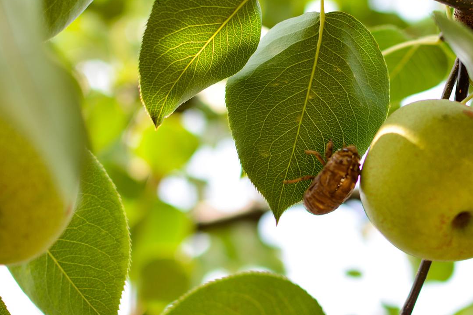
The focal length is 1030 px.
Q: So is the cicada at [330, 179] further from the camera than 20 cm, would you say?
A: Yes.
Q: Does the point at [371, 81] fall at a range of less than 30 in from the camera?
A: Yes.
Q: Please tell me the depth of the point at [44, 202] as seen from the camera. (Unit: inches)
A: Its depth is about 13.5 in.
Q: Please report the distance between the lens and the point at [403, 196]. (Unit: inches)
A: Somewhere near 14.7 in.
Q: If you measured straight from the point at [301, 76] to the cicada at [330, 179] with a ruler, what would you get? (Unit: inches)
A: ~2.0 in
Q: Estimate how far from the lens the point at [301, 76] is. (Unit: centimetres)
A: It's roughly 44.6 cm from the lens.
